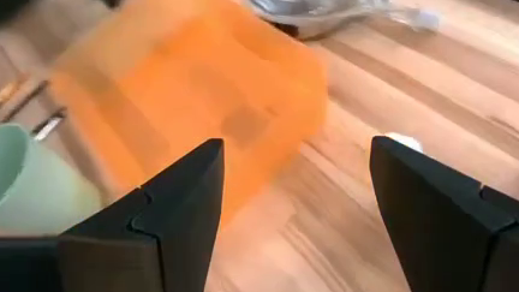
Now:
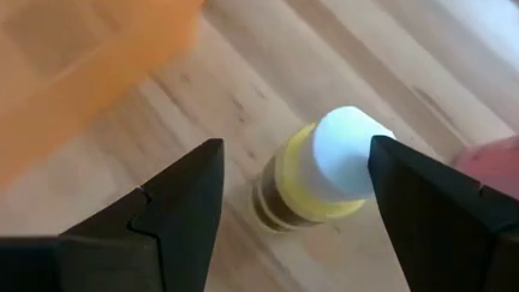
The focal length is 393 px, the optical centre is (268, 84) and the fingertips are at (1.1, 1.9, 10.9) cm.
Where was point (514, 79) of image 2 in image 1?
out of view
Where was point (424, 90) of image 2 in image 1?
[496, 117]
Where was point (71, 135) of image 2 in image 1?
[261, 184]
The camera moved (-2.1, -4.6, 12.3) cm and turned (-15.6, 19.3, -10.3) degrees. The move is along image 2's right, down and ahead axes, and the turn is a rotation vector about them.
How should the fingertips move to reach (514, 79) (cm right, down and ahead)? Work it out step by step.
Same point in image 1: out of view, so can't triangulate
Depth by eye ≈ 23.5 cm
Right of the camera ≈ 14.9 cm
Down from the camera ≈ -0.3 cm
From the fingertips = (right, down, depth) − fingertips = (14.9, -0.3, 23.5) − (1.1, 1.9, 10.9) = (13.8, -2.2, 12.6) cm
Between the fingers? no
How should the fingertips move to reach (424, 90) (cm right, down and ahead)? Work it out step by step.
Same point in image 1: (496, 117)
Lens distortion: small
Corrected for the turn = (496, 117) rotated by (15.6, -19.3, 10.3) degrees = (344, 36)
Parallax in x = 344 − 424 = -80 px
Pixels from centre = 344 − 268 = 76 px
Depth = (focal length × move right − pixels from centre × move ahead) / parallax = (393 × (-2.1) − 76 × 12.3) / (-80) = (-825.3 − 934.8) / (-80) = -1760.1 / (-80) = 22.0 cm
Right of the camera = (x − centre x) × depth / focal length = (424 − 268) × 22.0 / 393 = 8.7 cm
Down from the camera = (y − centre y) × depth / focal length = (90 − 84) × 22.0 / 393 = 0.3 cm
From the fingertips = (right, down, depth) − fingertips = (8.7, 0.3, 22.0) − (1.1, 1.9, 10.9) = (7.6, -1.6, 11.1) cm
Between the fingers? no
